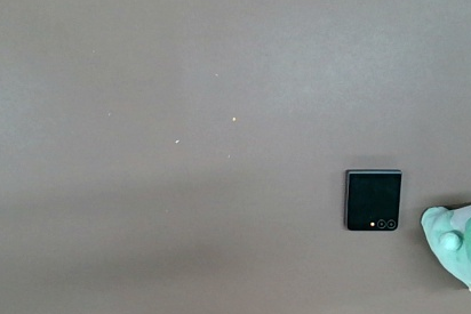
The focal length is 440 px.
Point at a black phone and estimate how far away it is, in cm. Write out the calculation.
Location: (373, 188)
Edge pixels: (373, 170), (373, 230)
Size in pixels = 230 - 170 = 60 px
Physical size ≈ 8.2 cm
Depth = focal length × physical size / size in pixels = 440 × 8.2 / 60 = 60.1 cm
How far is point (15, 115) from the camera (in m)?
0.602
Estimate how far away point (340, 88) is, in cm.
57.7
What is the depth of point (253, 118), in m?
0.590
